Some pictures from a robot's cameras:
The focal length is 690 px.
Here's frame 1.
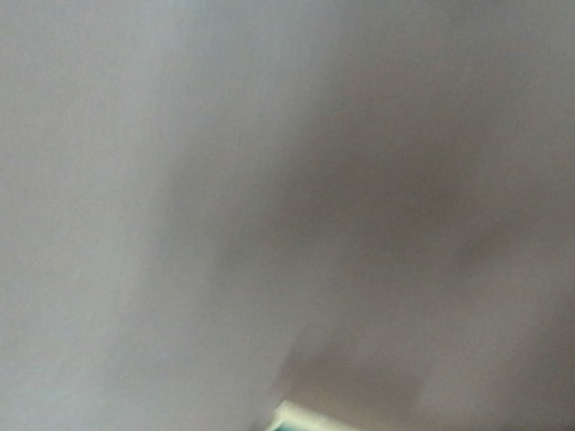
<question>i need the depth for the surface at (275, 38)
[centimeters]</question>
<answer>25.7 centimetres</answer>
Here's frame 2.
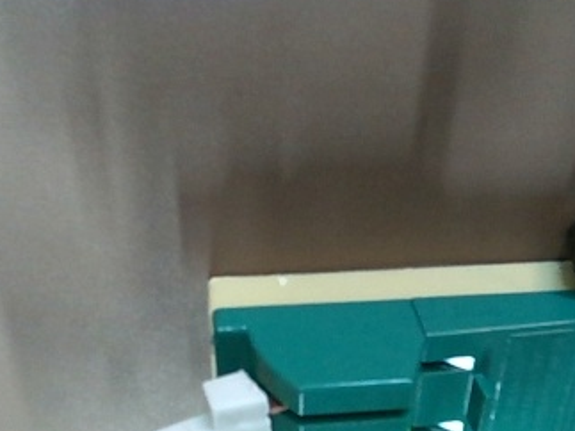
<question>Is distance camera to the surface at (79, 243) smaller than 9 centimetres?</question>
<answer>no</answer>
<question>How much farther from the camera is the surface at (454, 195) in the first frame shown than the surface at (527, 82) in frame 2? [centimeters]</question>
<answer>10.5 centimetres</answer>
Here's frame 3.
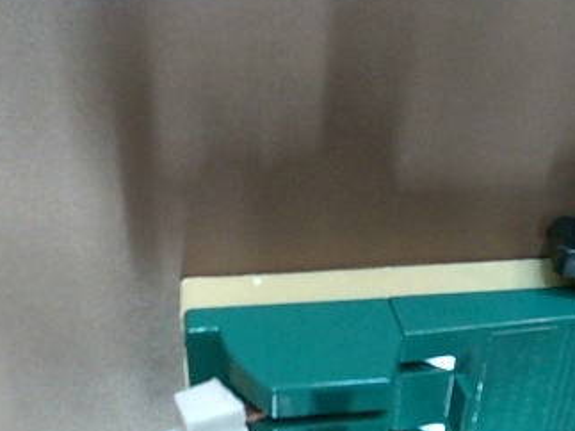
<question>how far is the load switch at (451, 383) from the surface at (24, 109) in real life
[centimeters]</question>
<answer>11.9 centimetres</answer>
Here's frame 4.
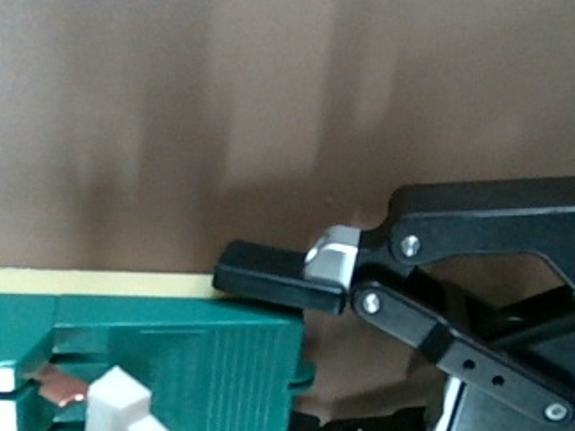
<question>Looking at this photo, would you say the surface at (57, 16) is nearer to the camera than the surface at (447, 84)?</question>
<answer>yes</answer>
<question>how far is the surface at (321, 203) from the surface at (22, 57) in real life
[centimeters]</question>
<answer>9.1 centimetres</answer>
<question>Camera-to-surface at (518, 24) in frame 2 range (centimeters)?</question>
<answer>16.3 centimetres</answer>
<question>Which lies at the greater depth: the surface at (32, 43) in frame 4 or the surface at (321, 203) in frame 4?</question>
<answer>the surface at (321, 203) in frame 4</answer>
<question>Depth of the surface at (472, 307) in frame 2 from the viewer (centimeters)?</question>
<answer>17.0 centimetres</answer>
